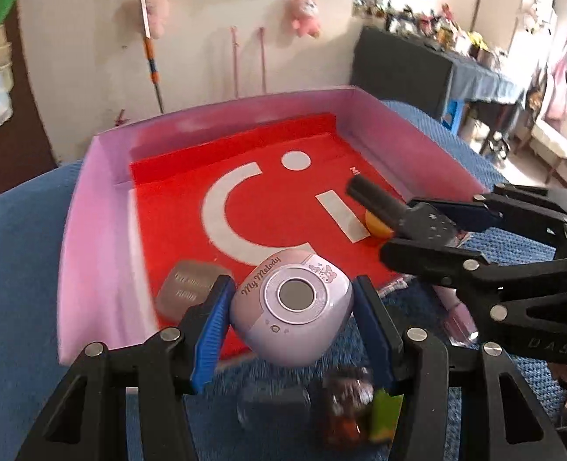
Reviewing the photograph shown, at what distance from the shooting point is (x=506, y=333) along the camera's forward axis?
0.219 ft

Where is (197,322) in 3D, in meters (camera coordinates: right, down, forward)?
(-0.030, 0.032, 0.086)

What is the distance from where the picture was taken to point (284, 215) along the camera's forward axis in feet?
0.811

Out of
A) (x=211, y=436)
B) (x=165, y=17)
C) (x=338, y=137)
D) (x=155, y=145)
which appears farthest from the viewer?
(x=165, y=17)

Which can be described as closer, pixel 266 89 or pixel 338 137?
pixel 338 137

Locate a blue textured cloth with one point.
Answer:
[1, 283]

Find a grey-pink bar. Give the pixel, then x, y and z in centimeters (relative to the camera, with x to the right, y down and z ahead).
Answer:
(191, 288), at (-6.1, 3.9, 17.1)

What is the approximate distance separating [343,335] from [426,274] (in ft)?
0.285

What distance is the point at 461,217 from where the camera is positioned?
0.435 ft

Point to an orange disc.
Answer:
[377, 226]

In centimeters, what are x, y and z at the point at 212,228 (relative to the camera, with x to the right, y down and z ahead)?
(-6.2, -0.1, 23.3)

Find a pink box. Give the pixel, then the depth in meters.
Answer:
(89, 213), 0.174 meters

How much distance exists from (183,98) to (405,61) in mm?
1139

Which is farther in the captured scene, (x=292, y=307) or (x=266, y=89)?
(x=266, y=89)

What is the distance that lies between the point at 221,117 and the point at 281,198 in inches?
4.31

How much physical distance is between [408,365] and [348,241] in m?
0.169

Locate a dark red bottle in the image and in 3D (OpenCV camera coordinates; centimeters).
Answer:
(344, 410), at (3.3, 10.2, 12.5)

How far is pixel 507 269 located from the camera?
8.3 cm

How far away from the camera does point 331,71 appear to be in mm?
1383

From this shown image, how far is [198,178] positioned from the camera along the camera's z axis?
27.0 cm

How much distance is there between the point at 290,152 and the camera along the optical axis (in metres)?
0.304

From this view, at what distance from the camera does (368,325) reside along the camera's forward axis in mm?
91
